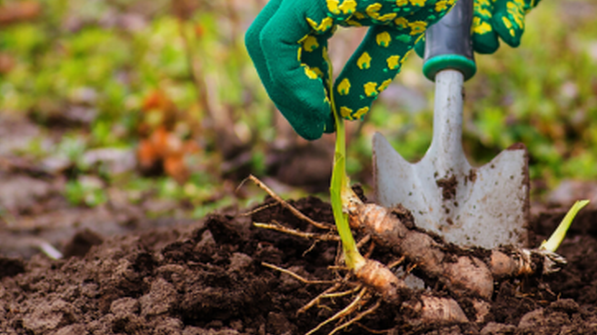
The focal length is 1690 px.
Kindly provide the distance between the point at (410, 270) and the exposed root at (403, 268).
0.004m
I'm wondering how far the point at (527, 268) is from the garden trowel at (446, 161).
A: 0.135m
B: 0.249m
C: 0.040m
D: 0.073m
D
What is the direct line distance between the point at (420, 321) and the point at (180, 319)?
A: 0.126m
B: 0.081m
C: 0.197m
A
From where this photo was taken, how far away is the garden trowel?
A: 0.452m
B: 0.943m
B
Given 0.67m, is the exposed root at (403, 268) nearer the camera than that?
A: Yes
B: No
B
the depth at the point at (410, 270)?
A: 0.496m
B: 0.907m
B
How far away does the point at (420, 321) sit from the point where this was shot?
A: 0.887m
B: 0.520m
A
